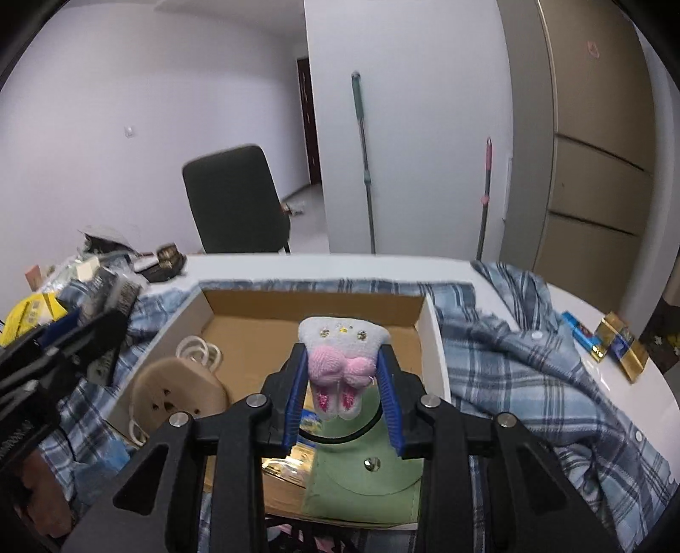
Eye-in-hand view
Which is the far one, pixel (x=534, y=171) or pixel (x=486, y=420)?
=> pixel (x=534, y=171)
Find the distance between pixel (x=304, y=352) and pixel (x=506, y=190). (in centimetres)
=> 131.6 centimetres
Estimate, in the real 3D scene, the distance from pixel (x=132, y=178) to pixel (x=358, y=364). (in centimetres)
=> 197.5 centimetres
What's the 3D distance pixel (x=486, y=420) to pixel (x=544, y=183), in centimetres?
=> 91.6 centimetres
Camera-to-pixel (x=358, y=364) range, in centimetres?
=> 11.1 centimetres
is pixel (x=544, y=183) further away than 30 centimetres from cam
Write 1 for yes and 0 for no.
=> 1
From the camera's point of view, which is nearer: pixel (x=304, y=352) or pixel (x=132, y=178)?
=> pixel (x=304, y=352)
